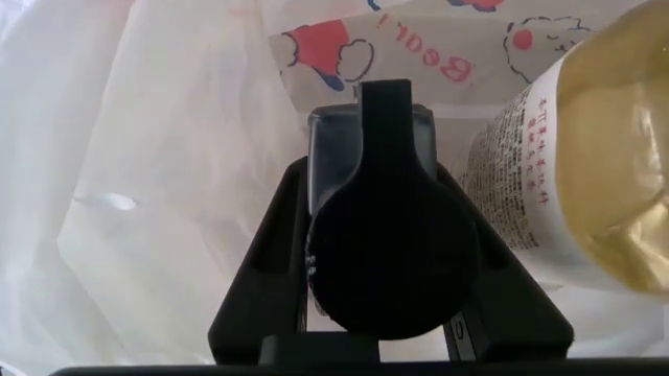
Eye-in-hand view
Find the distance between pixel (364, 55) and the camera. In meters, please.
0.182 m
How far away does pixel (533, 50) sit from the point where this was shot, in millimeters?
189 mm
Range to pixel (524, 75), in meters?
0.197 m
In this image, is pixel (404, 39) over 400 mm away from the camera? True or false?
false
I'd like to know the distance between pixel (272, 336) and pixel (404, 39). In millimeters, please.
167 mm
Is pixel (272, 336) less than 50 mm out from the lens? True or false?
false
